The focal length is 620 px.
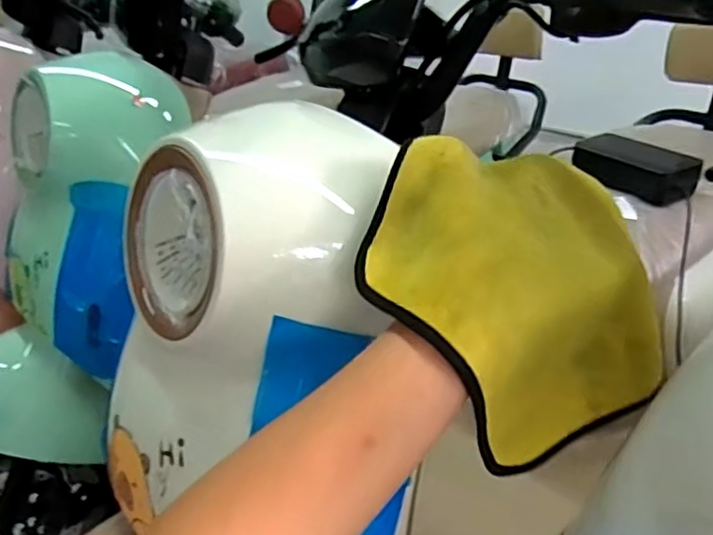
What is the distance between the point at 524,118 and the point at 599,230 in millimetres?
1131

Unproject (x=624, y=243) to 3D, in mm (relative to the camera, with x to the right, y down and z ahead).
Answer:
(200, -17, 467)

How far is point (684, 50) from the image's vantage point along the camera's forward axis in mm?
1224

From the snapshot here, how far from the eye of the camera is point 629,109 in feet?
6.883

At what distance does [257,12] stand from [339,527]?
264.7cm

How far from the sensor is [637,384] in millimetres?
500

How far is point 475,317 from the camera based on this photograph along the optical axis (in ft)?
1.214

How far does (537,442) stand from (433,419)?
5.54 inches

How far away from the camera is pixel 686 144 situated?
4.301 feet

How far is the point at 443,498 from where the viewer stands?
2.914ft

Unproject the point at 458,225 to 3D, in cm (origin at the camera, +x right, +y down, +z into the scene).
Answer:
(6.4, -2.6, 39.1)

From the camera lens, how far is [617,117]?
2124mm

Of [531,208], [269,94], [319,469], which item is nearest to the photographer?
[319,469]

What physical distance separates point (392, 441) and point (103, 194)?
2.116ft

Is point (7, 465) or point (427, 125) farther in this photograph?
point (7, 465)

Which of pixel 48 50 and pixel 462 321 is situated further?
pixel 48 50

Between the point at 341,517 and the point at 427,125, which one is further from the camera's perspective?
the point at 427,125

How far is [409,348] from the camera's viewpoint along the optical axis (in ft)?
1.220

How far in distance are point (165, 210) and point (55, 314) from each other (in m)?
0.510

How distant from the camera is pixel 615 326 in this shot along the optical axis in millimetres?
473

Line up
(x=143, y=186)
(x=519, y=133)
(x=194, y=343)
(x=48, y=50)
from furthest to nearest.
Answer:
(x=519, y=133), (x=48, y=50), (x=143, y=186), (x=194, y=343)

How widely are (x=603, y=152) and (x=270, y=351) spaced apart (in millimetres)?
753

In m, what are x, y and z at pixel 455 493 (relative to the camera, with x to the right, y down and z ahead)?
(0.142, 0.325, 0.892)
